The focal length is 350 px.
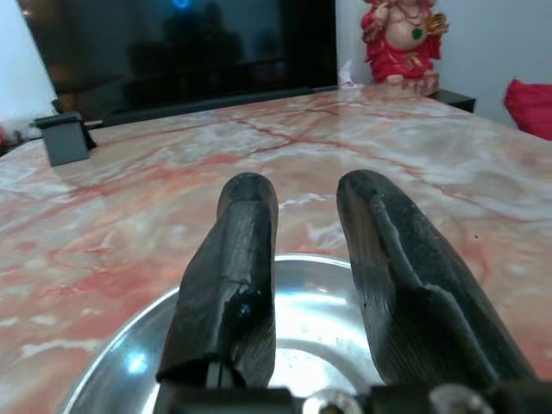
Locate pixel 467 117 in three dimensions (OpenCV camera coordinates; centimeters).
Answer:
(31.8, -14.2, 56.6)

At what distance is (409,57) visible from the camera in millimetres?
1320

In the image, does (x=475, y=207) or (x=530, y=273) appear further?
(x=475, y=207)

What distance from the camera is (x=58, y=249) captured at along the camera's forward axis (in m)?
0.355

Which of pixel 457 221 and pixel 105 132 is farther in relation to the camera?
pixel 105 132

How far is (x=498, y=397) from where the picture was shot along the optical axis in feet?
0.177

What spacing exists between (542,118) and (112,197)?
3.213 feet

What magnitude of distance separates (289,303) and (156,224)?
205 mm

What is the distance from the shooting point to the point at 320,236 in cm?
31.2

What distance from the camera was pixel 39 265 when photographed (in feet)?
1.095

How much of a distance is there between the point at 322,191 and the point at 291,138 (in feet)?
0.660

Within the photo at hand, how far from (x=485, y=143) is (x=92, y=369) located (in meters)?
0.503

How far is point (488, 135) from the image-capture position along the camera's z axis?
1.598 feet

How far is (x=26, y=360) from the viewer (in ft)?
0.759

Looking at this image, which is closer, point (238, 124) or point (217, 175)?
point (217, 175)

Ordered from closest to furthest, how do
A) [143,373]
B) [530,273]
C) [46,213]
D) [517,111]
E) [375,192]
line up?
[375,192]
[143,373]
[530,273]
[46,213]
[517,111]

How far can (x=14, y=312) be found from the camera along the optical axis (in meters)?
0.276

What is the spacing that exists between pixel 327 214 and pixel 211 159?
24.7 centimetres

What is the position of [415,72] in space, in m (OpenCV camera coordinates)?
(0.537, -0.501, 1.314)

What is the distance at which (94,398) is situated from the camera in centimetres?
17.2

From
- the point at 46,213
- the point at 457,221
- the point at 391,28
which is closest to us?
the point at 457,221

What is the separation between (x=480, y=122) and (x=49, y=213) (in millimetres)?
637

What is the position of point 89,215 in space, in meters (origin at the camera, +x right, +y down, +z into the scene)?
(-0.224, 0.013, 0.417)
